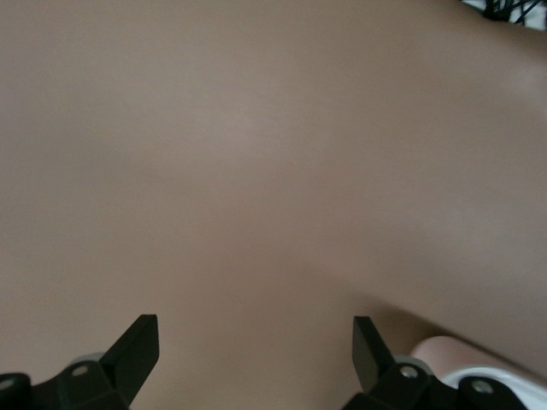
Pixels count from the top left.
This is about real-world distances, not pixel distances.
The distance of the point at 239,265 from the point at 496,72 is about 19.5 inches.
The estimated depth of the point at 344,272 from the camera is 21.3 inches.
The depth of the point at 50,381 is 4.1 inches.
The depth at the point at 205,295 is 22.5 inches.
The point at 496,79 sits 19.3 inches from the camera.
